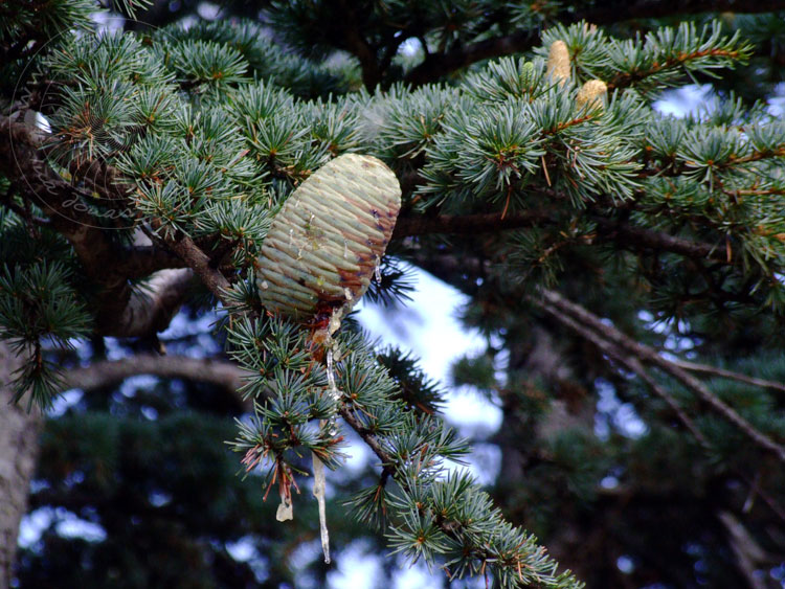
[INFO] length of the white resin drip near <321, 503>: 0.052 metres
[INFO] the white resin drip near <321, 503> depth value: 0.524 metres
